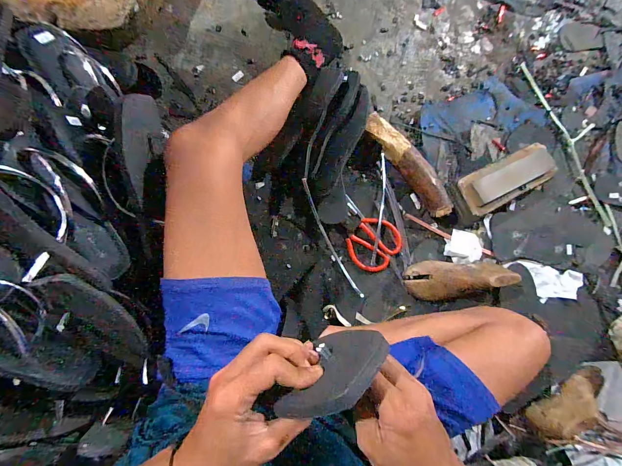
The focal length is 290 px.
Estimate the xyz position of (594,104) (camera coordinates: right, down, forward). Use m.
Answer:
(0.696, -0.316, 0.719)

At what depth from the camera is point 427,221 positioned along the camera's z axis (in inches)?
25.20

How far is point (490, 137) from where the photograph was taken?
0.674 meters

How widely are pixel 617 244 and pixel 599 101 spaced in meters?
0.355

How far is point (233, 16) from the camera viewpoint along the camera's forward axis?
2.044 ft

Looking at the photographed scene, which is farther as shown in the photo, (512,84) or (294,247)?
(512,84)

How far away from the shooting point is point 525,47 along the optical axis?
0.704 meters

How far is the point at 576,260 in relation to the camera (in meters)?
0.702

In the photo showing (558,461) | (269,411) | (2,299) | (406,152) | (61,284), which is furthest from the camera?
(558,461)

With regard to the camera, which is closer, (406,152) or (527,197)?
(406,152)

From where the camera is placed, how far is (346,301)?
0.618m

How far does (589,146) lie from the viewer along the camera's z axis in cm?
72.1

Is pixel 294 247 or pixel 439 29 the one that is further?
pixel 439 29

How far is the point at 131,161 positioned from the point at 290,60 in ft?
1.046

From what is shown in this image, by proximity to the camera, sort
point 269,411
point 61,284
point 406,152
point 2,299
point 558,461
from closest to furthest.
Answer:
1. point 269,411
2. point 2,299
3. point 61,284
4. point 406,152
5. point 558,461

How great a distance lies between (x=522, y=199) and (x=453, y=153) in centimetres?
19.8

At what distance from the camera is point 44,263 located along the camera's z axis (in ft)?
1.090

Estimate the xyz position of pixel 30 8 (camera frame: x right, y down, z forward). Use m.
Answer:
(-0.480, -0.385, 0.501)

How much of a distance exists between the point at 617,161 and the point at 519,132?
288 mm

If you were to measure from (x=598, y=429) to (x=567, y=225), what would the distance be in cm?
45.4

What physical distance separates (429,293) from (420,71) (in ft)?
1.647

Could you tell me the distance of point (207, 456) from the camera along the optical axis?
218mm

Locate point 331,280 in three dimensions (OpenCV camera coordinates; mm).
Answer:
(43, 99, 616)
